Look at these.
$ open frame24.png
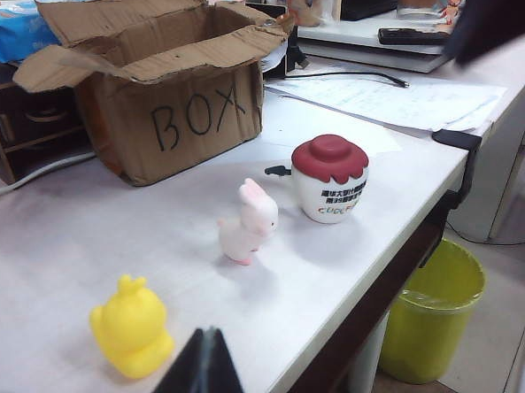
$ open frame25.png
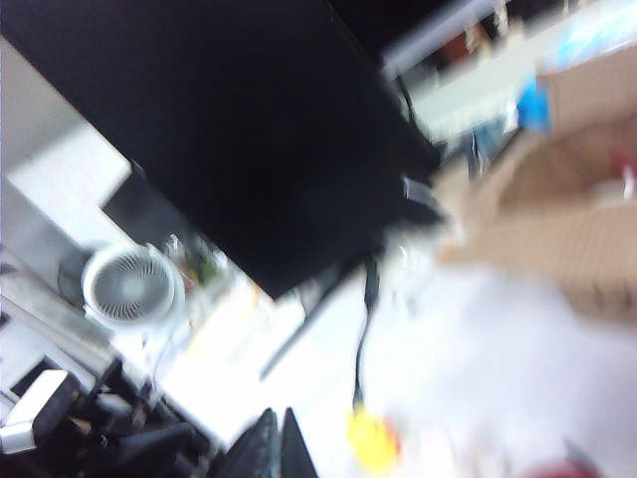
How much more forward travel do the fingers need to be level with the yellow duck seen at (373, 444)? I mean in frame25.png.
173 millimetres
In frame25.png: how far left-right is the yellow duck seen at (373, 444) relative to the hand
right 47 millimetres
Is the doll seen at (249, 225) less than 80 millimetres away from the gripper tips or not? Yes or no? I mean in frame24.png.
no
